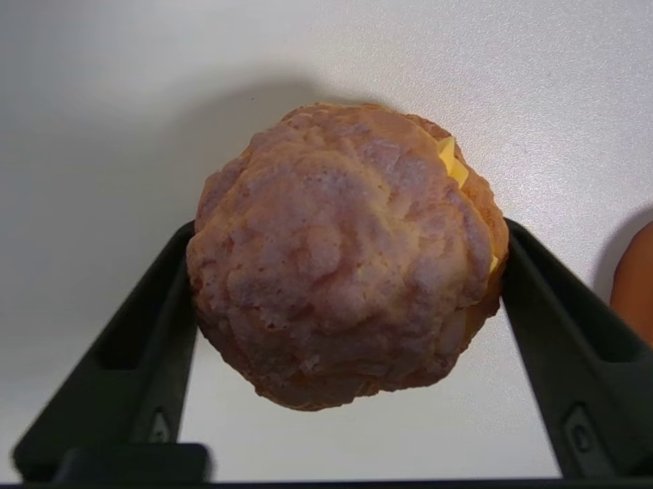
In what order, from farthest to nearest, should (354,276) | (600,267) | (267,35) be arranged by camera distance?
1. (600,267)
2. (267,35)
3. (354,276)

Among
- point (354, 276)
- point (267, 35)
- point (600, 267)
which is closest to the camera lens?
point (354, 276)

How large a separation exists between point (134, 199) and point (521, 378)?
0.499 feet

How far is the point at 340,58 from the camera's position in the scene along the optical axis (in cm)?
12.8

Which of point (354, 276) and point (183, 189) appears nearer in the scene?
point (354, 276)

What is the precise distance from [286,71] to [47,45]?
6.9cm

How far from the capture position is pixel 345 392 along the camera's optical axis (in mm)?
92

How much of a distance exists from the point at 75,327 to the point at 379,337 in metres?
0.118

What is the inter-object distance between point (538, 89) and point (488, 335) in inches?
3.32

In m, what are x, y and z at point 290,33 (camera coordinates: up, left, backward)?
(0.061, 0.011, -0.125)

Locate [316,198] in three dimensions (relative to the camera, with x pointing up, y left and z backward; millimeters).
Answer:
(9, 2, -82)

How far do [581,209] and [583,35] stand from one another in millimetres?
53

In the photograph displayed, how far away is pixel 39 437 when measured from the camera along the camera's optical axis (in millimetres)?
62

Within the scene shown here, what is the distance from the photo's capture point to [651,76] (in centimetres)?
13.6

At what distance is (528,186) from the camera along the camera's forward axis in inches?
5.67

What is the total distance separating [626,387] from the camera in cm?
7.2

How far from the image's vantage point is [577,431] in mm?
81

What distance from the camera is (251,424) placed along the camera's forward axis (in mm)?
166

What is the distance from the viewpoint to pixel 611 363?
7.7 centimetres

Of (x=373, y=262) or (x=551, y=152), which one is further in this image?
(x=551, y=152)

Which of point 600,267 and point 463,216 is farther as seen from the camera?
point 600,267

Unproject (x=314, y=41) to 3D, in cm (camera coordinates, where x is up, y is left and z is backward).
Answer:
(5.9, 0.4, -12.6)

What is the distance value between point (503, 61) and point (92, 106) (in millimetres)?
123
